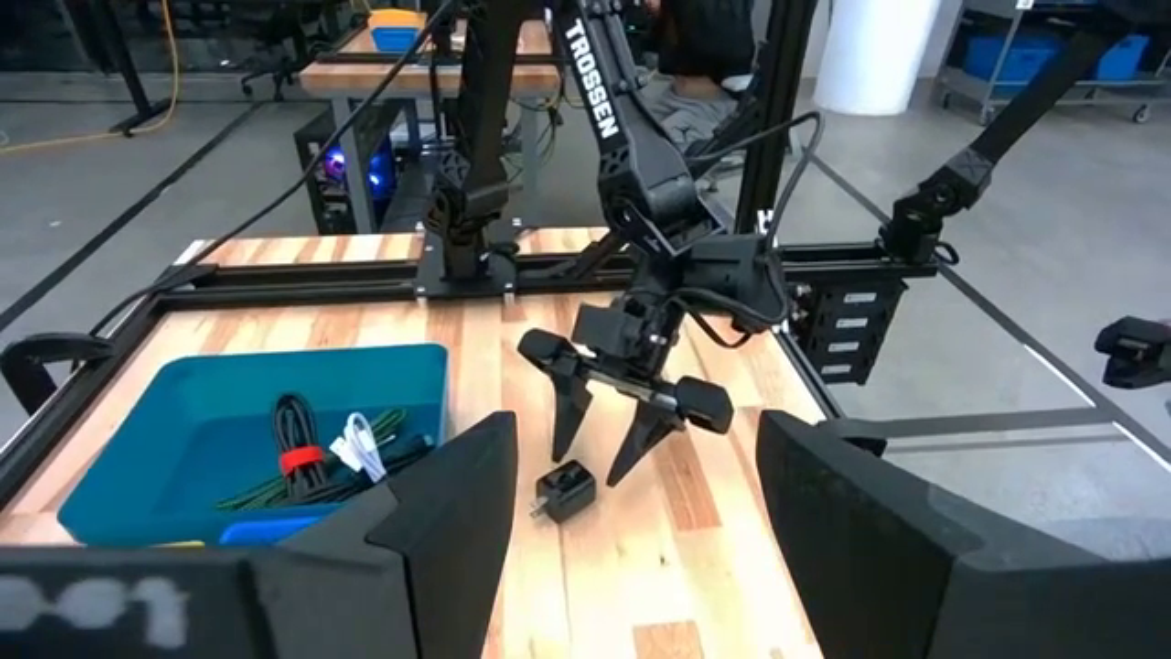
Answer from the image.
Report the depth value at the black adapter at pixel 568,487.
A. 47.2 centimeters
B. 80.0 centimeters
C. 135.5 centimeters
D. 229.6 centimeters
A

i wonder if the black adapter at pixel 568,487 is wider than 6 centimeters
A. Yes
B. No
B

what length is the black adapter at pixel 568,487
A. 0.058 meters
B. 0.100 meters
A

